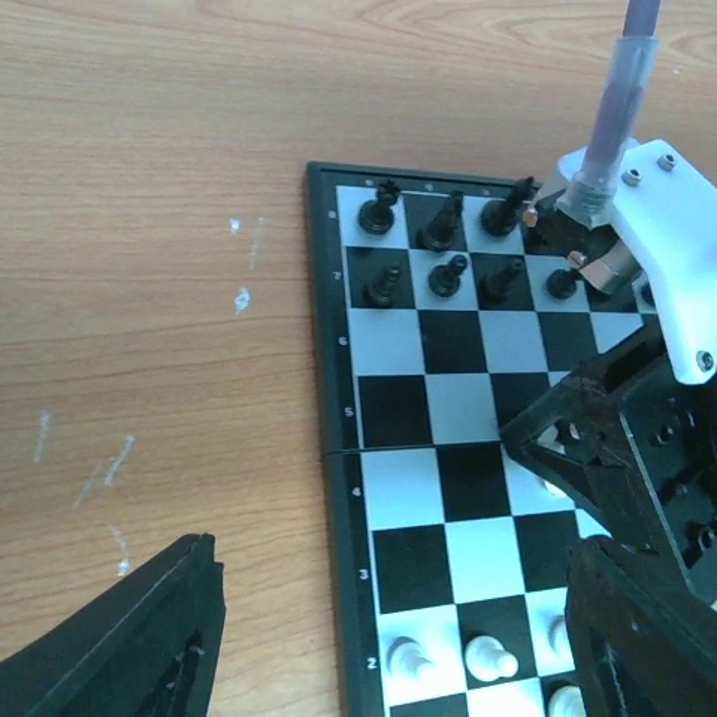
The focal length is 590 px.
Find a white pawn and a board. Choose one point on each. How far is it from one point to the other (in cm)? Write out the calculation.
White pawn: at (490, 663), depth: about 22.1 cm
Board: at (450, 541), depth: about 24.0 cm
Gap across the image: about 4.3 cm
Depth gap = 24.0 - 22.1 = 1.9 cm
Total distance = sqrt(gap across the image^2 + depth gap^2) = sqrt(4.3^2 + 1.9^2) = 4.7 cm
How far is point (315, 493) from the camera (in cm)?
24.7
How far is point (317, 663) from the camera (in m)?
0.226
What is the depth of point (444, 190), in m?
0.299
